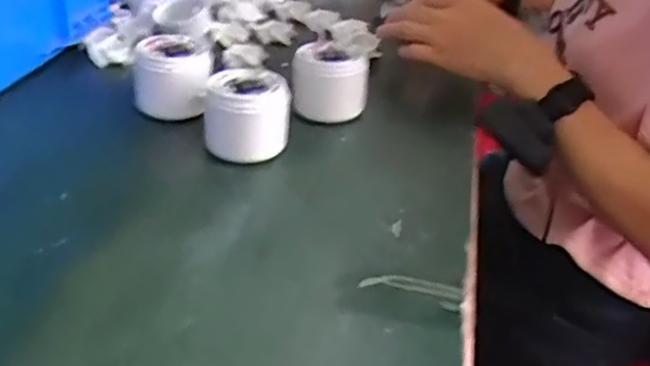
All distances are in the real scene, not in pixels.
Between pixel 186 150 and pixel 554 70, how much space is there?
32.7 centimetres

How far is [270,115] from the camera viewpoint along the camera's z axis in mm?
471

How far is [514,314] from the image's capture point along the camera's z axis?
688mm

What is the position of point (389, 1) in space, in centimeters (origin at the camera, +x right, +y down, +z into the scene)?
(7.6, -21.3, 79.5)

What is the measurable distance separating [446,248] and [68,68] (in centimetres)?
38.1

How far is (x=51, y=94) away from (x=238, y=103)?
0.201m

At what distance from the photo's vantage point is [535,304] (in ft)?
2.210

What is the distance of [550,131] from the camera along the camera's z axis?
0.543 meters

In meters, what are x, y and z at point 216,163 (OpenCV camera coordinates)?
(-0.077, -0.014, 0.481)

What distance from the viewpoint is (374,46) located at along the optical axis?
63.9 centimetres

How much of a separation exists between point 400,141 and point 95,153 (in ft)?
0.819

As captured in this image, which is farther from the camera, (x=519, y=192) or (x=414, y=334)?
(x=519, y=192)

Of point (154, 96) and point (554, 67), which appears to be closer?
point (154, 96)

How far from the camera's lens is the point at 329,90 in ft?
1.761

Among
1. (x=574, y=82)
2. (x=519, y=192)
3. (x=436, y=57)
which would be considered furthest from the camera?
(x=519, y=192)

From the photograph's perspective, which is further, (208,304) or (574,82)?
(574,82)

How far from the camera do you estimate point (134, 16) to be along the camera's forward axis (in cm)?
67.6

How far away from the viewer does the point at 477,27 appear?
0.606 m

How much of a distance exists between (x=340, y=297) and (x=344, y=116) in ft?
0.697

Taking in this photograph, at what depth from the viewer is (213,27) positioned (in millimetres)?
686

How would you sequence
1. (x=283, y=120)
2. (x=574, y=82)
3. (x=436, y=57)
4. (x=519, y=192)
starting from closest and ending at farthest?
(x=283, y=120) < (x=574, y=82) < (x=436, y=57) < (x=519, y=192)

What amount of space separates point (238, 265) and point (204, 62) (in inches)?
7.86

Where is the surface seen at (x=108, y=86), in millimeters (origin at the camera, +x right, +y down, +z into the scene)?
(-184, -82, 576)
